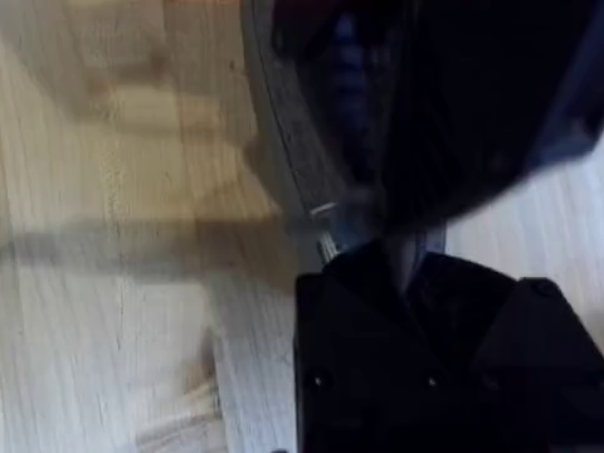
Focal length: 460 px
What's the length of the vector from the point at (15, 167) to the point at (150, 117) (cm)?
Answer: 7.5cm
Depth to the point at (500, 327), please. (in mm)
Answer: 141mm
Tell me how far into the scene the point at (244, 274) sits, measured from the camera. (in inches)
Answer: 10.1in
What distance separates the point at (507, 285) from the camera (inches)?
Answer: 6.5in
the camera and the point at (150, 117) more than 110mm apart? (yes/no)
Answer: yes
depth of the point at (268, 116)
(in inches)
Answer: 9.8in
